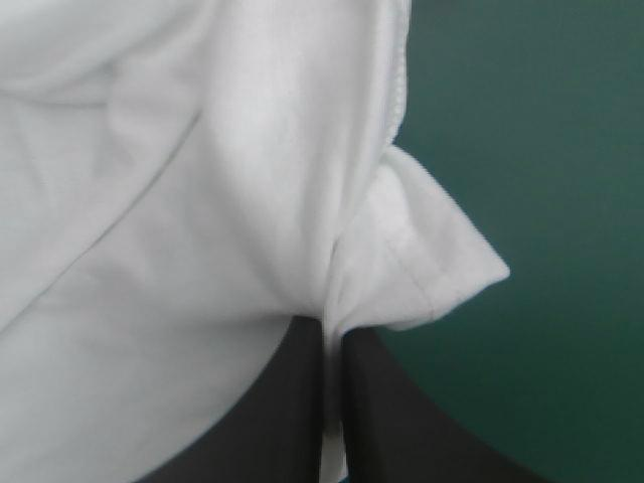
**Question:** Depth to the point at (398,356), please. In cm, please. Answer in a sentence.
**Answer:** Measured from the camera, the point at (398,356) is 20.4 centimetres away.

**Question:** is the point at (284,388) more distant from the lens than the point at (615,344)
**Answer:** no

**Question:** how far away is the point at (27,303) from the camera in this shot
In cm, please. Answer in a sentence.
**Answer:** The distance between the lens and the point at (27,303) is 18.6 centimetres.

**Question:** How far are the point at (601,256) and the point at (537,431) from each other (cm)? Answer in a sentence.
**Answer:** Going straight from the point at (601,256) to the point at (537,431) covers 7.9 centimetres.

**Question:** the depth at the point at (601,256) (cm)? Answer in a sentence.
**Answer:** The point at (601,256) sits 18.8 centimetres from the camera.

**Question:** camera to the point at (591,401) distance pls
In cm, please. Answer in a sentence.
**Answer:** Measured from the camera, the point at (591,401) is 20.5 centimetres away.

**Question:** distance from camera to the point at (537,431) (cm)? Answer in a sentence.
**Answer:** From the look of it, the point at (537,431) is 20.9 centimetres from the camera.

